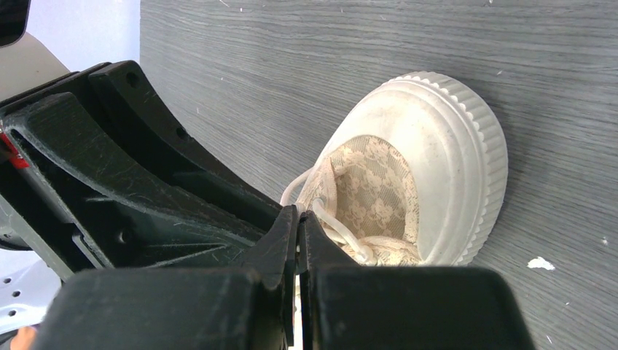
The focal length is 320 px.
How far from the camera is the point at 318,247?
96mm

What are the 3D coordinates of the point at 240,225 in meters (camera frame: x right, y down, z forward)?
(-0.028, 0.020, 0.138)

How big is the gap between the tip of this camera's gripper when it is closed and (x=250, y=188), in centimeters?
2.9

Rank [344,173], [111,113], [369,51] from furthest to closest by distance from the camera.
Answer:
[369,51] → [344,173] → [111,113]

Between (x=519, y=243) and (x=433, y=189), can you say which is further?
(x=519, y=243)

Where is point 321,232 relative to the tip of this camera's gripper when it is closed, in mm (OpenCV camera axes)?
(9, 1, -38)

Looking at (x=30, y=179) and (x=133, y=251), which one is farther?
(x=133, y=251)

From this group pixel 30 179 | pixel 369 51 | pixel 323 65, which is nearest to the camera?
pixel 30 179

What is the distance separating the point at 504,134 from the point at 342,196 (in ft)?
0.294

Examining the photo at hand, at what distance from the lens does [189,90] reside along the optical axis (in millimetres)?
398

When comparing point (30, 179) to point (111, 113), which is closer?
point (30, 179)

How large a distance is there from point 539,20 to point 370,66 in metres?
0.091

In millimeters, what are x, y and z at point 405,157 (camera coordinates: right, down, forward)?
(44, -10, 140)

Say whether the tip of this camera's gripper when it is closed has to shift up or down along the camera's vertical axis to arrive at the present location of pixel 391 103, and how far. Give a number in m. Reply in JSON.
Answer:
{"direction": "up", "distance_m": 0.052}

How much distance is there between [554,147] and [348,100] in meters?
0.123

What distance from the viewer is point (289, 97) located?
266mm

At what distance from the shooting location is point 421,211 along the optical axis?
14.0cm

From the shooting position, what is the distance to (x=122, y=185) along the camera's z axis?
0.117 metres

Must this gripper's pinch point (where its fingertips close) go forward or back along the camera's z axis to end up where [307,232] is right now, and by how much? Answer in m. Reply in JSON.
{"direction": "back", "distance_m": 0.039}

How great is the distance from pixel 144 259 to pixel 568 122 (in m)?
0.198

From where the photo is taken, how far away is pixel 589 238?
5.40 inches

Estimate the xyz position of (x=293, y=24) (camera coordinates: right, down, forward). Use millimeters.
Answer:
(-10, -124, 253)

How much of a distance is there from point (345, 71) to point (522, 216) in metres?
0.141

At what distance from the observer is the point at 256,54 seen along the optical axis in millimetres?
292

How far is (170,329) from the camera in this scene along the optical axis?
0.031 metres

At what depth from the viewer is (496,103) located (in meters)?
0.157

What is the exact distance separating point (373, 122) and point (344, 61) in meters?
0.091
